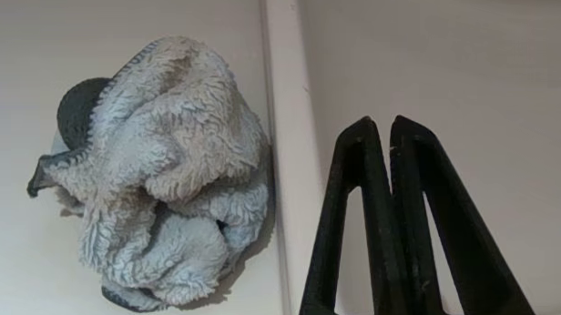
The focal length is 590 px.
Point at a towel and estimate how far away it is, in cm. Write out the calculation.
Location: (158, 171)
Edge pixels: (90, 112), (246, 250)
Size in the image = √((246 - 90)² + (250 - 112)²) = 208 px
Real size ≈ 8.1 cm
Depth = focal length · real size / size in the image = 590 · 8.1 / 208 = 23.0 cm
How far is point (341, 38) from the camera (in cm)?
36.3
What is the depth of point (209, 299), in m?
0.253
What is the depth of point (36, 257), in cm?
27.0
